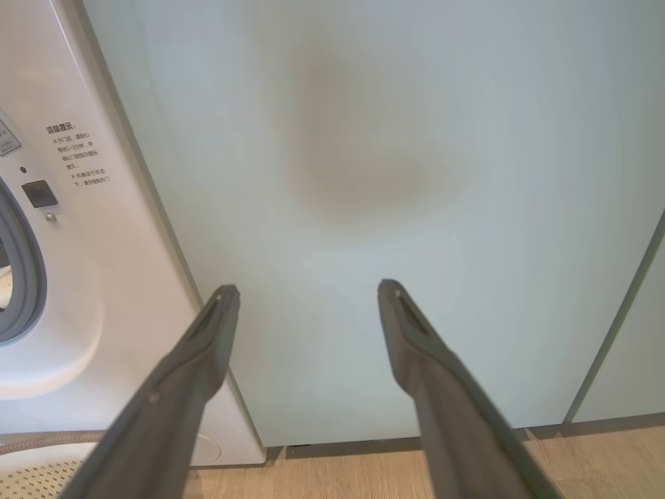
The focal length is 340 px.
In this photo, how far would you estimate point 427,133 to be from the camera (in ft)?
0.80

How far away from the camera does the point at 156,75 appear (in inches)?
8.21

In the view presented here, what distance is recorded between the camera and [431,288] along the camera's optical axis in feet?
1.07

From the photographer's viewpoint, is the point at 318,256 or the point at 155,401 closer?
the point at 155,401

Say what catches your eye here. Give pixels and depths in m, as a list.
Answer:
- cabinet (307, 290): 0.316 m

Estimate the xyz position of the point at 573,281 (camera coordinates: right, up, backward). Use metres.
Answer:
(0.229, -0.031, -0.333)

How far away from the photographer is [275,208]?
26.7 centimetres

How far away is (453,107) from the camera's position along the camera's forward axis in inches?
9.28

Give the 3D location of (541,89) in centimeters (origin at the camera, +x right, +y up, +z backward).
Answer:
(14.1, 10.9, -23.4)

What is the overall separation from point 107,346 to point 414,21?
0.41 metres

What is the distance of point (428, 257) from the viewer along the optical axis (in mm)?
305

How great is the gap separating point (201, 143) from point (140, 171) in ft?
0.18

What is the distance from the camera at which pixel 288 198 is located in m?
0.26

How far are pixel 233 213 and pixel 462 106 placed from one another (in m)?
0.19

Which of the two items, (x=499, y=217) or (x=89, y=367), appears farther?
(x=89, y=367)

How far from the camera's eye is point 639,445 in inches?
20.62

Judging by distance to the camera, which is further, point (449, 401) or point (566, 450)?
point (566, 450)

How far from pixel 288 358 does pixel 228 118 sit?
25.4cm
